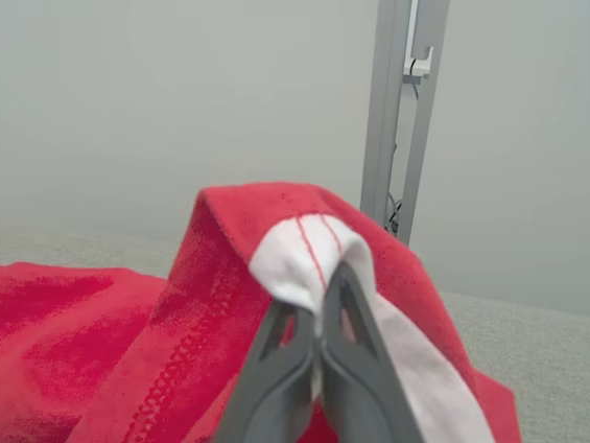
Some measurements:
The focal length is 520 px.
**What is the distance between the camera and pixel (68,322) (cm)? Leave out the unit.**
17.9

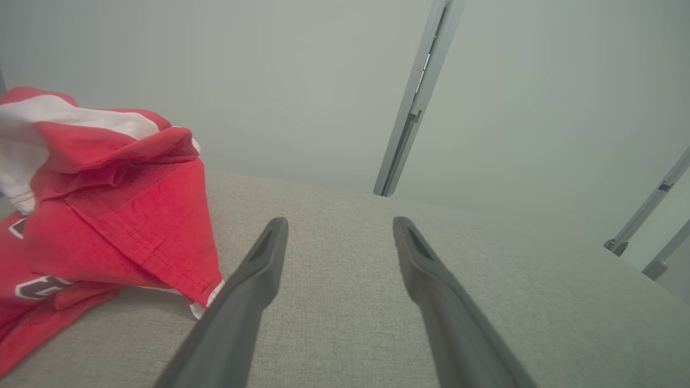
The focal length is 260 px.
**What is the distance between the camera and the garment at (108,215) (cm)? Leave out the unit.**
18.0

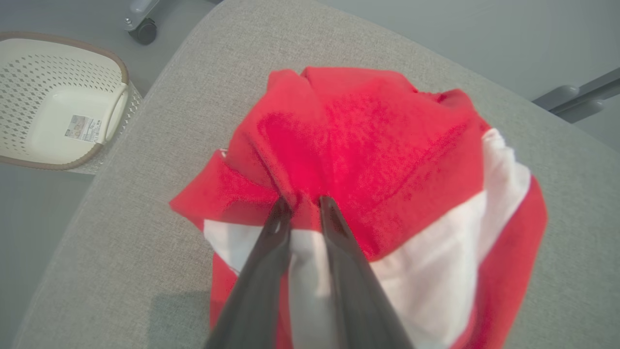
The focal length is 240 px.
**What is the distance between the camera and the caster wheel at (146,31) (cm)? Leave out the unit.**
53.4

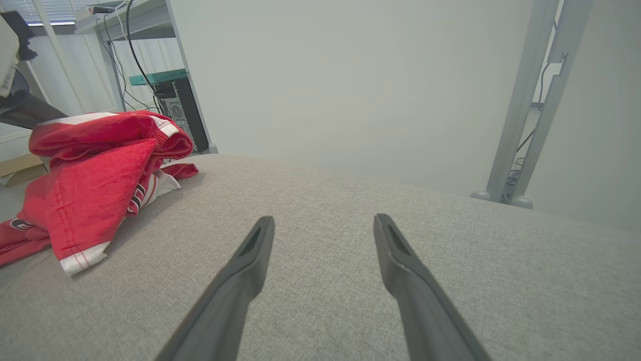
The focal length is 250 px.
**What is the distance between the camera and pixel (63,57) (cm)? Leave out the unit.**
147.2

